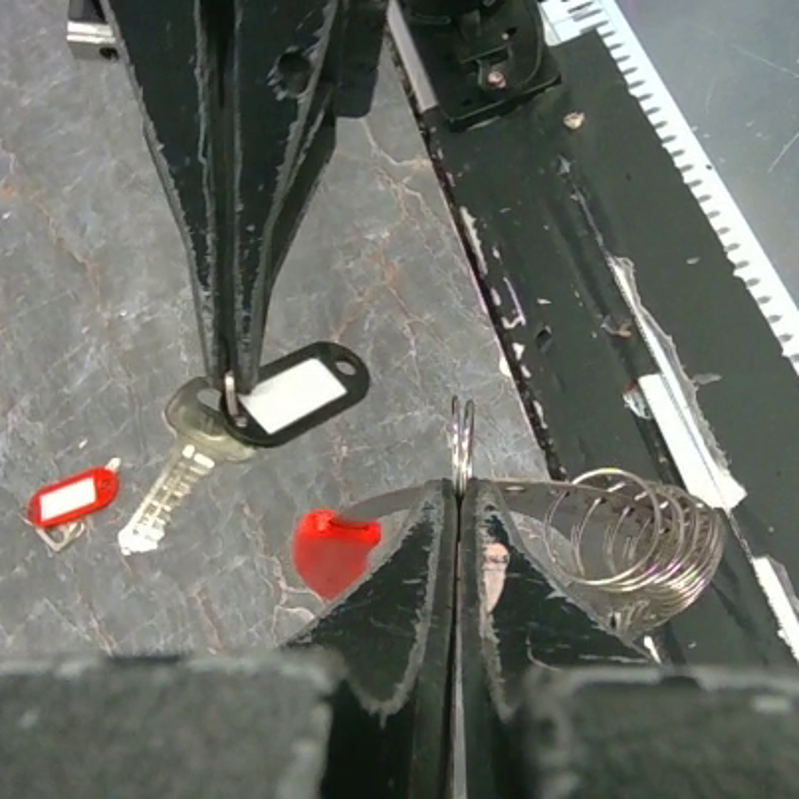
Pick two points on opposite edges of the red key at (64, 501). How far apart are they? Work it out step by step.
Real size: about 4.9 cm
Opposite edges: (29, 515), (118, 481)
Apparent size = sqrt((118 - 29)^2 + (515 - 481)^2) = 95 px
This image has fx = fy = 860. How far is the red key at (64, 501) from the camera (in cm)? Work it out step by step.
Depth = focal length * real size / apparent size = 860 * 4.9 / 95 = 44.4 cm
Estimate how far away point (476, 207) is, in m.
0.458
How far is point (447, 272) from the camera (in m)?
0.444
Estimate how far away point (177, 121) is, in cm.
17.7
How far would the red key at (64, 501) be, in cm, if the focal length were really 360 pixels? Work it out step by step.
Depth = focal length * real size / apparent size = 360 * 4.9 / 95 = 18.6 cm
